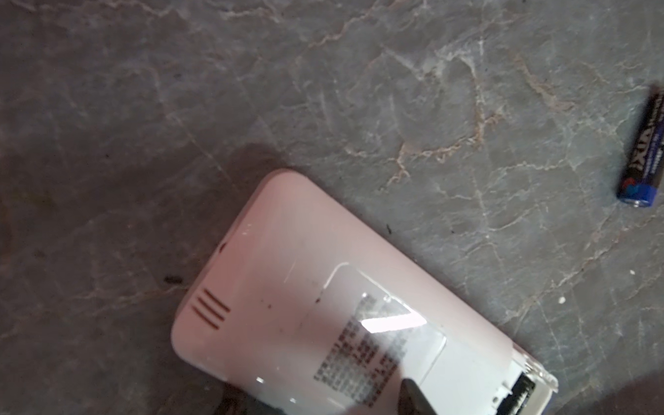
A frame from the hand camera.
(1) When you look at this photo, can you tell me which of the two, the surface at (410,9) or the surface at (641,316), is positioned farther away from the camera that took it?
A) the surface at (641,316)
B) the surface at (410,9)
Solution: A)
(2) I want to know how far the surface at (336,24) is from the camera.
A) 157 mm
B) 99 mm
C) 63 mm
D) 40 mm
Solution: B)
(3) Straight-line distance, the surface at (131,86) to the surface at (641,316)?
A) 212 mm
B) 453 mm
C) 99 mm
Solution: A)
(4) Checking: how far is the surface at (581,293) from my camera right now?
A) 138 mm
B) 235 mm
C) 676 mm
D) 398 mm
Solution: A)
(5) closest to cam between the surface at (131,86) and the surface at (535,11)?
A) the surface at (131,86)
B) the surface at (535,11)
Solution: A)
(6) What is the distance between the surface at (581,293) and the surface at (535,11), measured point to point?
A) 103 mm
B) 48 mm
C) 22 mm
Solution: A)
